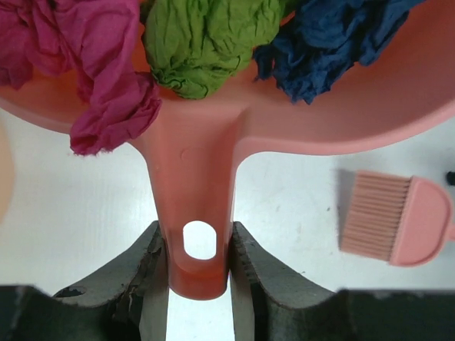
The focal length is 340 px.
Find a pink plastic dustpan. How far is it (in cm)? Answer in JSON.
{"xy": [450, 57], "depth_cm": 7.5}
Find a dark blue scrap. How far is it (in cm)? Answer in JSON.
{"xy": [339, 32], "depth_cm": 7.8}
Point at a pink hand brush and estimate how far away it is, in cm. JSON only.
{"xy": [400, 228], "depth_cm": 42.0}
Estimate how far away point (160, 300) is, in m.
0.100
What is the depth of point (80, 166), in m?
0.366
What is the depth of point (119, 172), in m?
0.378
